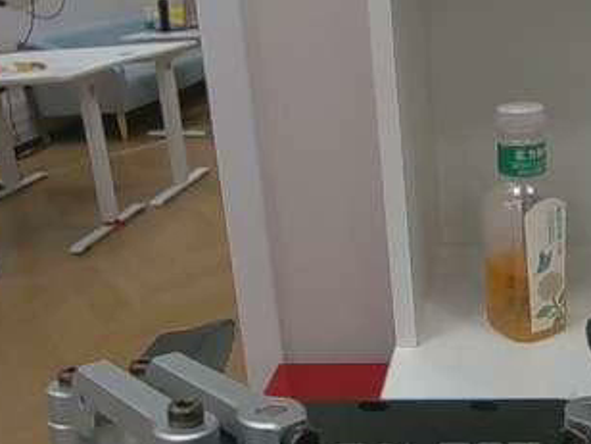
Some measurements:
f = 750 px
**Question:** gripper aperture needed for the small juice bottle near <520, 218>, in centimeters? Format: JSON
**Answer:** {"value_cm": 6.6}

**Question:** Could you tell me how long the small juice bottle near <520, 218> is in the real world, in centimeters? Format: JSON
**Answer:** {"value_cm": 20.1}

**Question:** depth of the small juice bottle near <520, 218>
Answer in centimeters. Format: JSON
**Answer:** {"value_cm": 61.0}

